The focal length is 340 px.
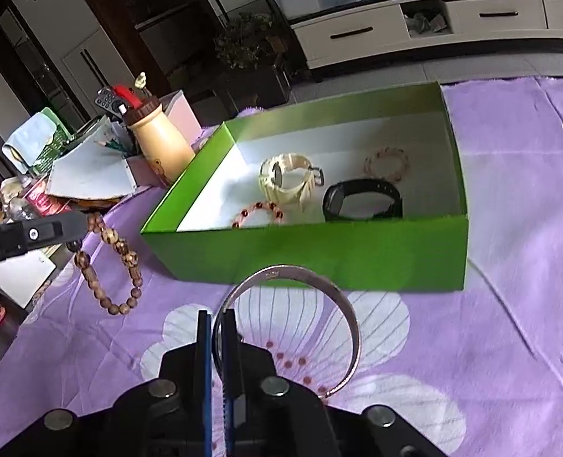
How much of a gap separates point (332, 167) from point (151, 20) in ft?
10.47

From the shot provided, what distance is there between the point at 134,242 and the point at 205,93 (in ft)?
8.04

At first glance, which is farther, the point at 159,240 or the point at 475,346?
the point at 159,240

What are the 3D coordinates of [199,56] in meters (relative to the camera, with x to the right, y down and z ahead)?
(-0.802, -1.842, 3.217)

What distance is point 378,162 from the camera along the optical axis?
0.36 m

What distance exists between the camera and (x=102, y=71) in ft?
7.86

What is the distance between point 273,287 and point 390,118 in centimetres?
22.4

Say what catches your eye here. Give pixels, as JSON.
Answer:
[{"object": "silver bangle", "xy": [334, 310]}, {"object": "wooden bead bracelet", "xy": [112, 260]}]

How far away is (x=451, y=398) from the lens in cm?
17.4

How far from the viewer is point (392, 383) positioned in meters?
0.20

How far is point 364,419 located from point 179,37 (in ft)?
11.92

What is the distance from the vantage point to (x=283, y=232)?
0.23 m

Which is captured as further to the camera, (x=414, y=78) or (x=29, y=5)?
(x=29, y=5)

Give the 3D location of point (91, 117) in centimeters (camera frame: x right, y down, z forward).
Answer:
(-180.2, -111.2, 281.3)

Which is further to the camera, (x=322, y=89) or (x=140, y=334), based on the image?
(x=322, y=89)

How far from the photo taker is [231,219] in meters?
0.39

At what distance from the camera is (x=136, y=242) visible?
434mm

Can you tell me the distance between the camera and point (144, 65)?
2.42 meters
